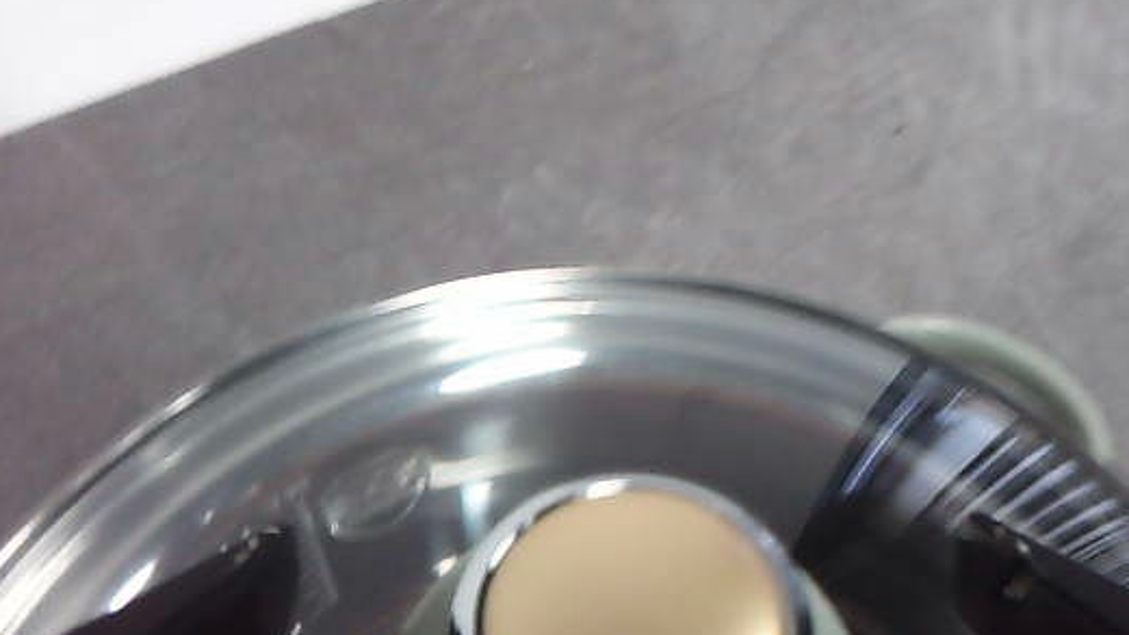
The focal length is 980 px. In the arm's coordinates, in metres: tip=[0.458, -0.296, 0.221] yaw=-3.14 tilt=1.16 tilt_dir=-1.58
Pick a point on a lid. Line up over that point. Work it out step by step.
Lid: at (391, 432)
Where the gripper would land: (638, 618)
Gap right in the image ≈ -0.053 m
Gap up in the image ≈ 0.074 m
Image right, in the arm's axes = (cos(yaw), sin(yaw)) = (cos(-3.14), sin(-3.14)) = (-1.000, -0.002)
Image up, in the arm's axes = (-sin(yaw), cos(yaw)) = (0.002, -1.000)
Move = gap right · image right + gap up · image up = -0.053 · (-1.000, -0.002) + 0.074 · (0.002, -1.000) = (0.053, -0.074) m
Target = tip + move = (0.458, -0.296) + (0.053, -0.074) = (0.511, -0.370) m
Distance to move = √(0.053² + (-0.074)²) = 0.091 m
Already lined up (within 0.02 m)? 0.091 ≥ 0.02, so no
